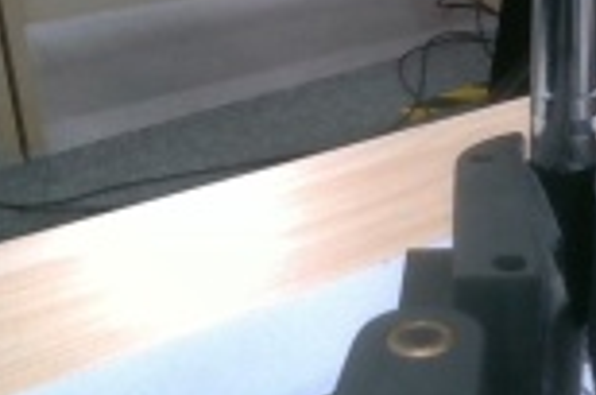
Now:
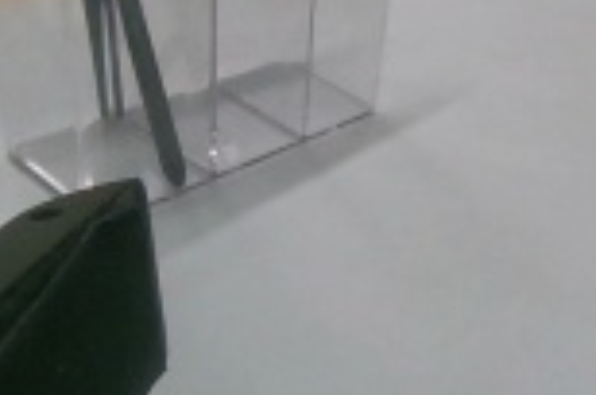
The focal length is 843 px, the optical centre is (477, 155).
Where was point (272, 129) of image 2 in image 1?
out of view
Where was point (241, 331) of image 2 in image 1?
out of view
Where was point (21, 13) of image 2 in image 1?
out of view
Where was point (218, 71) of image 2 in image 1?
out of view
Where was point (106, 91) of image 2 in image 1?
out of view
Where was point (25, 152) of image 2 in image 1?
out of view
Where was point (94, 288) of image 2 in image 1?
on the gripper
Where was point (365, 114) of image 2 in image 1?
out of view
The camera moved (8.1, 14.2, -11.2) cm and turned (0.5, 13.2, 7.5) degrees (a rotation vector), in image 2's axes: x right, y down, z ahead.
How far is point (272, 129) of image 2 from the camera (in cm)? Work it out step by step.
Same point in image 1: out of view, so can't triangulate
Depth by eye ≈ 30.0 cm
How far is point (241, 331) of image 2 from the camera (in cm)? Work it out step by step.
Same point in image 1: out of view, so can't triangulate
Depth by eye ≈ 23.1 cm
